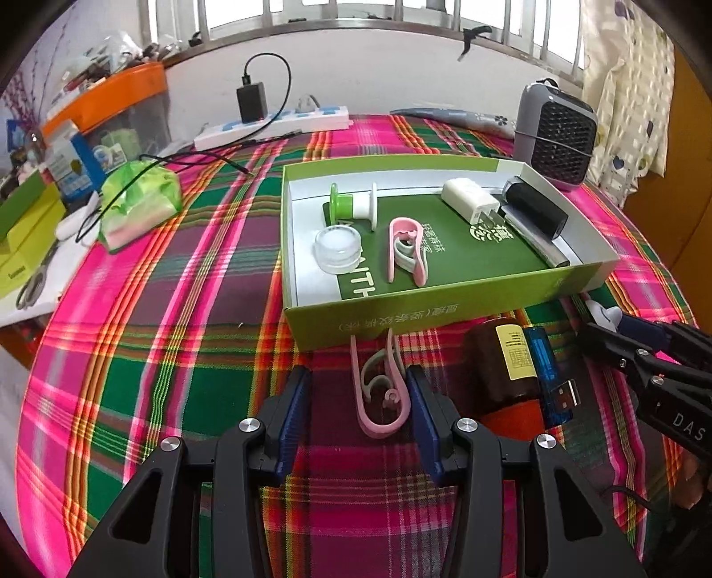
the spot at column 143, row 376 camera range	4.8 in.
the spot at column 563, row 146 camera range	8.4 in.
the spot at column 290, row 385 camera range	4.0 in.
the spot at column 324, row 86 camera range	17.8 in.
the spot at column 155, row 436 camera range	4.0 in.
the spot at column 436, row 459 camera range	2.7 in.
